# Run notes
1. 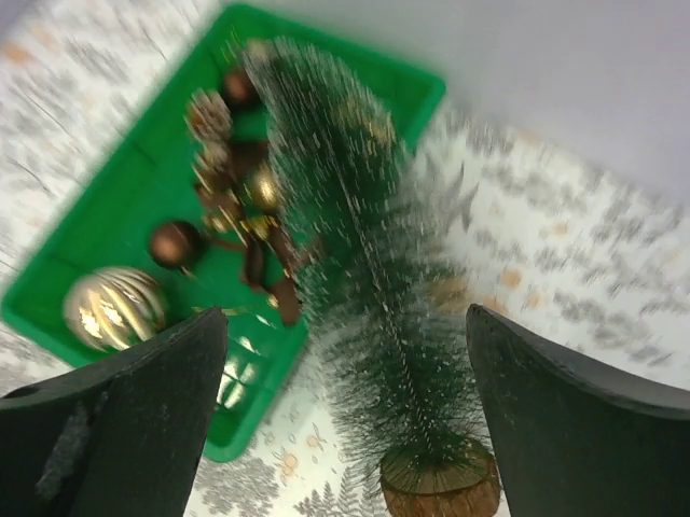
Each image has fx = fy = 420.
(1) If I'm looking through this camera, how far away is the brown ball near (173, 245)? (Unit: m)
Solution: 0.371
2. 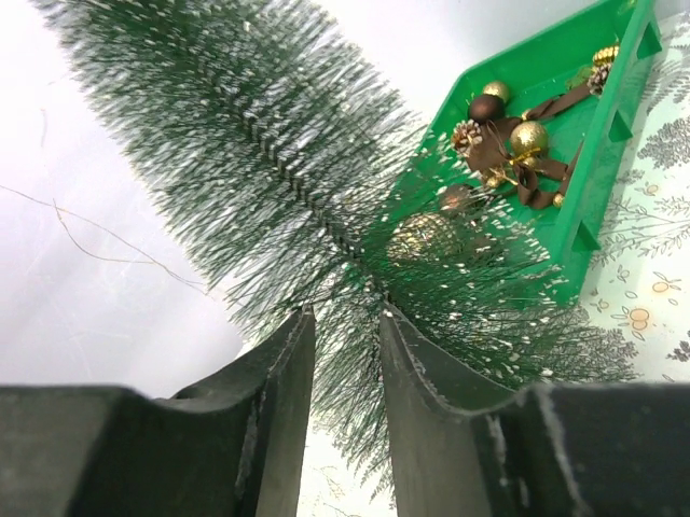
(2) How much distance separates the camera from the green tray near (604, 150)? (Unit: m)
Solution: 0.336
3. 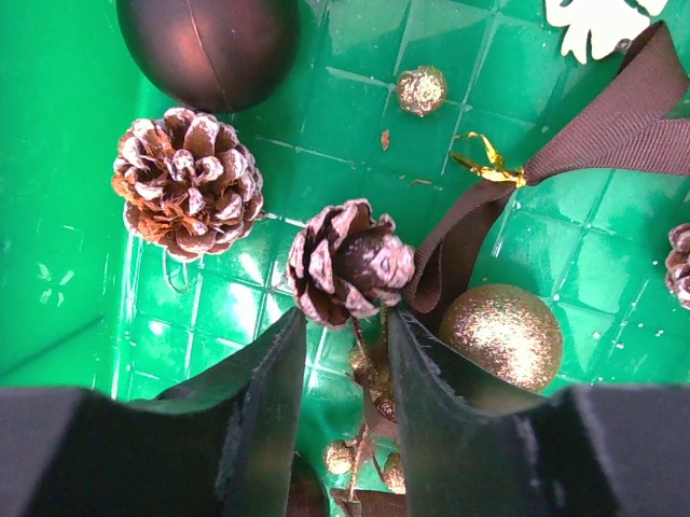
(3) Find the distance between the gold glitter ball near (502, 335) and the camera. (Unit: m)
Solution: 0.123
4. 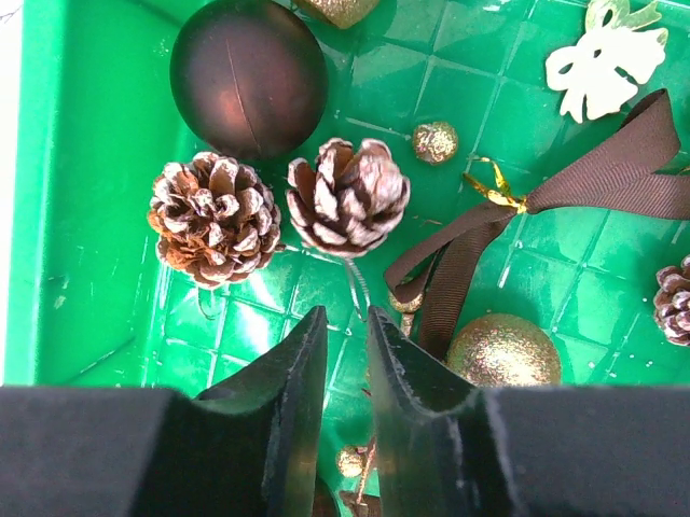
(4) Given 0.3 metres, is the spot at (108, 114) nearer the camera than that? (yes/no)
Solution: yes
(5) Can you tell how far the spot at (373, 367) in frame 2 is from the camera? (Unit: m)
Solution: 0.165
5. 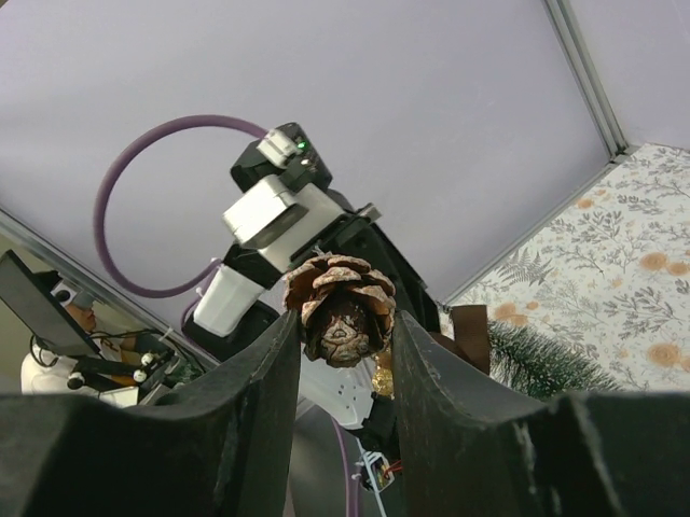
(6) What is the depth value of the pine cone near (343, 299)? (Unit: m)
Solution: 0.135
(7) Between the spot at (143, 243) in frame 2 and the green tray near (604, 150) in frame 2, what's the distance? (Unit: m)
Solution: 0.657
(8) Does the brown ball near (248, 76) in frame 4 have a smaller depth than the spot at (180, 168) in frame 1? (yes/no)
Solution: yes
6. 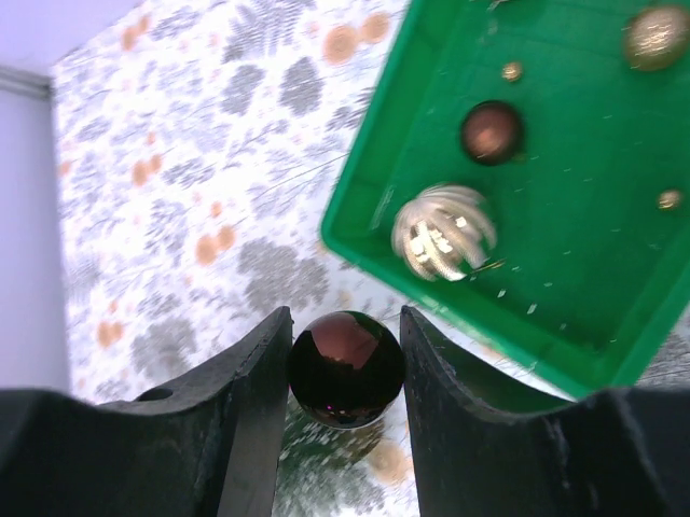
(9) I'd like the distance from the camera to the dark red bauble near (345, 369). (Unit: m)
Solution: 0.116
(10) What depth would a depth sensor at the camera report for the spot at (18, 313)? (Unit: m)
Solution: 0.739
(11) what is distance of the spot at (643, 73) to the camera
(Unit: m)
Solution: 0.285
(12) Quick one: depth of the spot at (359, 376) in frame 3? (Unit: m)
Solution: 0.156
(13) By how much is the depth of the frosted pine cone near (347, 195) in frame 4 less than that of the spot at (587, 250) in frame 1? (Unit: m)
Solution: 0.262
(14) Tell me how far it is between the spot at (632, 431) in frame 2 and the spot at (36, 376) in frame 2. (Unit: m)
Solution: 0.776
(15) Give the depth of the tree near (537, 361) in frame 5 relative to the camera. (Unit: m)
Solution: 0.358
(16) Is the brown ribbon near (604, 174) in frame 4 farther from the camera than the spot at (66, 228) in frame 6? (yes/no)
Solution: no
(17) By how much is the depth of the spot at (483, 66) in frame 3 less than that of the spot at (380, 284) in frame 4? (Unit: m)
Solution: 0.036
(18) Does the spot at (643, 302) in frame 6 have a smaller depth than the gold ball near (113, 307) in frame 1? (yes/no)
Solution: yes
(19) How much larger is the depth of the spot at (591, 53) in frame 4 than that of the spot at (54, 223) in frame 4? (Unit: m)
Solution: 0.020
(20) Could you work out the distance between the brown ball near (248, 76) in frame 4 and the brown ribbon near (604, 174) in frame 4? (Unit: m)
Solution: 0.111
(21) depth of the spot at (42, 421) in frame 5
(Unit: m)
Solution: 0.032
